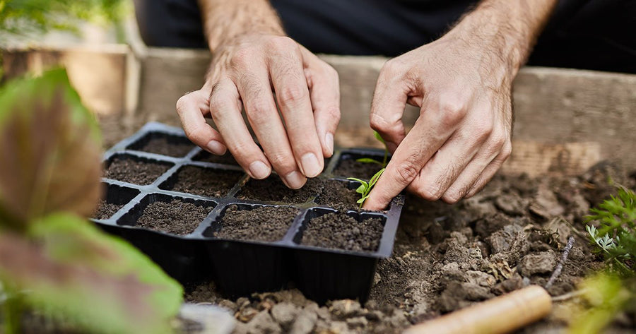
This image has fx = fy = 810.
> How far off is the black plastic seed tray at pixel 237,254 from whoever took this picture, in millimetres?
roughly 467 mm
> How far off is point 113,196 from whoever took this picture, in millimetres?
roughly 538 mm
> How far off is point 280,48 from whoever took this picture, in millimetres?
roughly 521 mm
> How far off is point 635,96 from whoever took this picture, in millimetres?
roughly 651 mm
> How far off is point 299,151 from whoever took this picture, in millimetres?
roughly 495 mm
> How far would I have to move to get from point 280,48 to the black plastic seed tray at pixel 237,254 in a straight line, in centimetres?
roughly 14.0 cm
